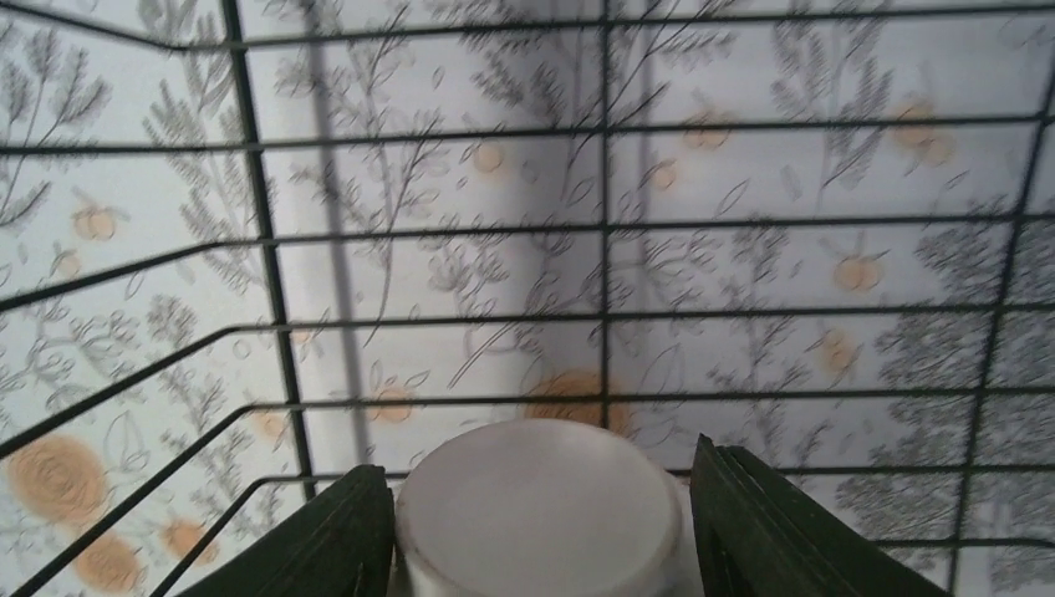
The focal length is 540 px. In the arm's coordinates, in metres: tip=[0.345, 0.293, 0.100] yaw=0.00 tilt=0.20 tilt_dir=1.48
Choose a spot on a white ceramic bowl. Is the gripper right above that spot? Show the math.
White ceramic bowl: pixel (510, 491)
Going straight down, the gripper lands at: (540, 493)
Gap right in the picture: about -0.005 m
Gap up in the picture: about 0.001 m
Picture right, in the arm's axes = (cos(yaw), sin(yaw)) = (cos(0.00), sin(0.00)) = (1.000, 0.000)
Picture up, in the arm's axes = (-sin(yaw), cos(yaw)) = (0.000, 1.000)
Move = gap right * picture right + gap up * picture up = -0.005 * (1.000, 0.000) + 0.001 * (0.000, 1.000) = (-0.005, 0.001) m
Goal = tip + move = (0.345, 0.293) + (-0.005, 0.001) = (0.340, 0.294) m
Distance to move = sqrt((-0.005)^2 + 0.001^2) = 0.005 m
Lined up (within 0.02 m)? 0.005 < 0.02, so yes
